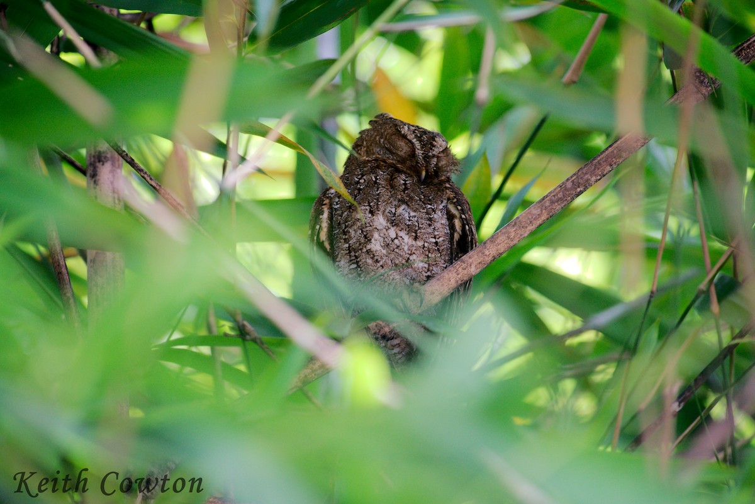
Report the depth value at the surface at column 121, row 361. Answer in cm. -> 30.6
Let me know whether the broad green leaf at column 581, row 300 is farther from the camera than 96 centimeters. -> no
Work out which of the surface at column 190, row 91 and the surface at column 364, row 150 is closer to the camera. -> surface at column 190, row 91
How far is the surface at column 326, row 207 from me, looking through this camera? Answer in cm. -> 61.9
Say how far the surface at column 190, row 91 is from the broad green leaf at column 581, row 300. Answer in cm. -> 40.4
